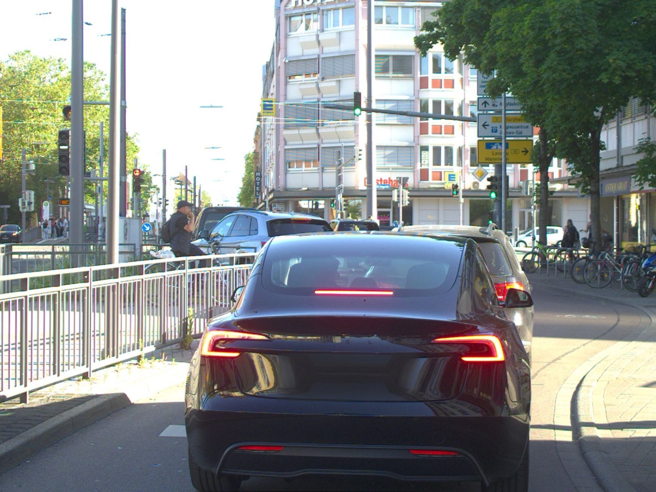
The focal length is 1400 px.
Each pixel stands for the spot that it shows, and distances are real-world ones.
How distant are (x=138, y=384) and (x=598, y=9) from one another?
18.3 meters

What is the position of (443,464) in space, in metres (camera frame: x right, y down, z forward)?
(0.56, 1.06, 6.84)

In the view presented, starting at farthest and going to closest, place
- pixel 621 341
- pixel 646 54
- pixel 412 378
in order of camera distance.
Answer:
pixel 646 54, pixel 621 341, pixel 412 378

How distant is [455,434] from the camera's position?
682 centimetres

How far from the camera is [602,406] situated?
11.6 m

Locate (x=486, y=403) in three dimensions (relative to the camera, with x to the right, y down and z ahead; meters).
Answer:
(0.78, 0.77, 6.90)

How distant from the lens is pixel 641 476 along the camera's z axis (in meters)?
8.47

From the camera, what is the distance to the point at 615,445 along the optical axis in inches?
377

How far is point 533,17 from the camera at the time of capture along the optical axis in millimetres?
30053

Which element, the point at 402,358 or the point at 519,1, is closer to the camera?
the point at 402,358

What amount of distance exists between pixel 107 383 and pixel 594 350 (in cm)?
701

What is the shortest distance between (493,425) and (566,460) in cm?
264

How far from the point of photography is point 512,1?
3476cm

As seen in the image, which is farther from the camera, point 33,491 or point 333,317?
point 33,491

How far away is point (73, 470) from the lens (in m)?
8.47

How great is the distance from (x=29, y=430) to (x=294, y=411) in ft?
9.61

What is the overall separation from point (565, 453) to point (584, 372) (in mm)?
4879

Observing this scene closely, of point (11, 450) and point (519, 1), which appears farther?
point (519, 1)

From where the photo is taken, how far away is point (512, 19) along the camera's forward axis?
34.1 m

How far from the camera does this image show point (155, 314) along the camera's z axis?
13135 mm

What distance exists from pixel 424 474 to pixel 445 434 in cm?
22

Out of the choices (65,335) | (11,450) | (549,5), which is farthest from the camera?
(549,5)

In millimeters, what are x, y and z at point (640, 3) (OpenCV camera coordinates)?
(7430, -5747, 33567)
